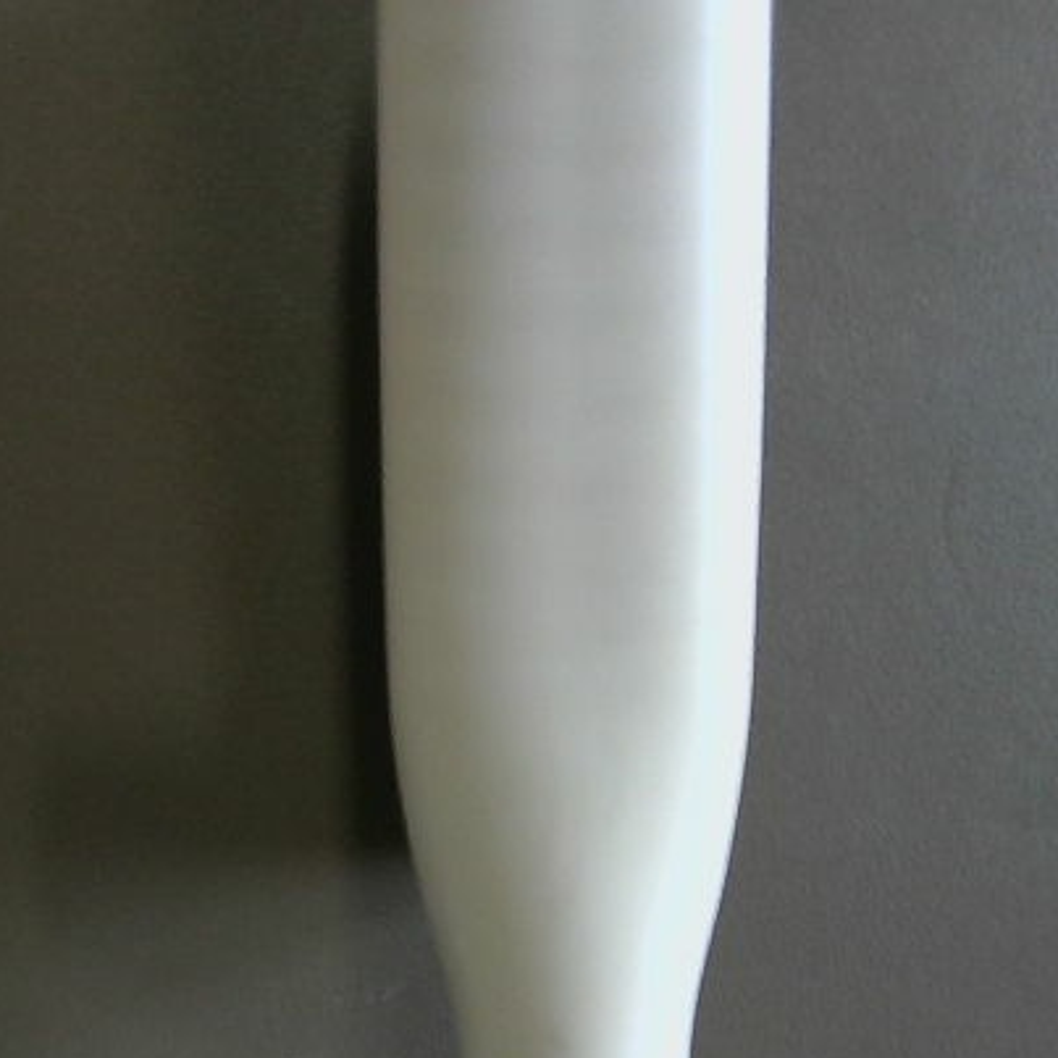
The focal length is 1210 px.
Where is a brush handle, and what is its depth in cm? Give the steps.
Location: (573, 145)
Edge pixels: (389, 630), (752, 630)
Size in pixels = 752 - 389 = 363 px
Actual size ≈ 4.2 cm
Distance from the camera = focal length * actual size / size in pixels = 1210 * 4.2 / 363 = 14.0 cm
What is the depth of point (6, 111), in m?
0.18
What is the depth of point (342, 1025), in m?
0.18
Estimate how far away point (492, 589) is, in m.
0.13
